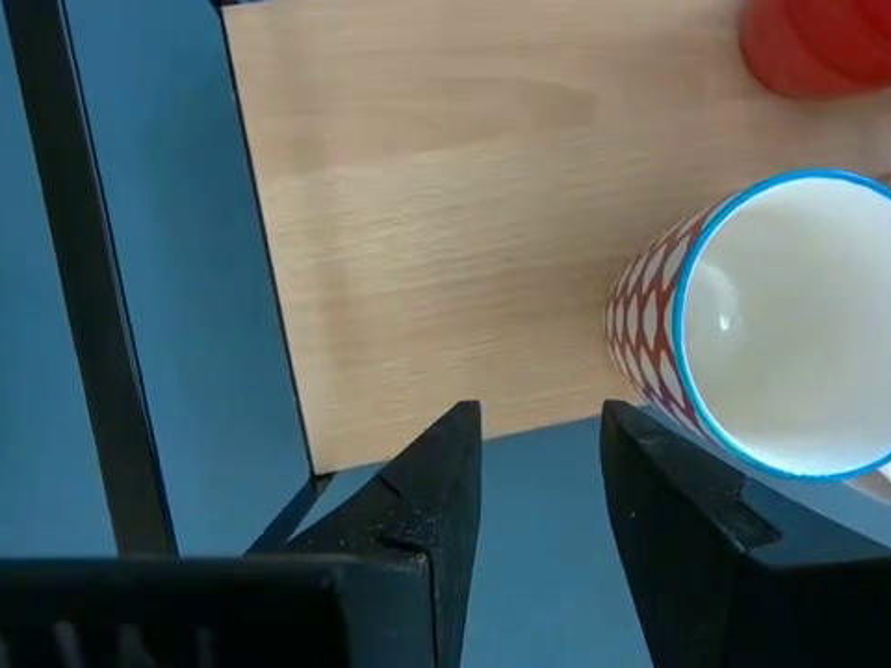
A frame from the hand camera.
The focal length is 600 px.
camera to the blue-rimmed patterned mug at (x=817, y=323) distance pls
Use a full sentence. The blue-rimmed patterned mug at (x=817, y=323) sits 19.2 cm from the camera.
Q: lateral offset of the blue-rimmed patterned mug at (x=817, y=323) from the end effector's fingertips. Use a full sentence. Compared with the fingertips, the blue-rimmed patterned mug at (x=817, y=323) sits off to the side by 9.2 cm to the right.
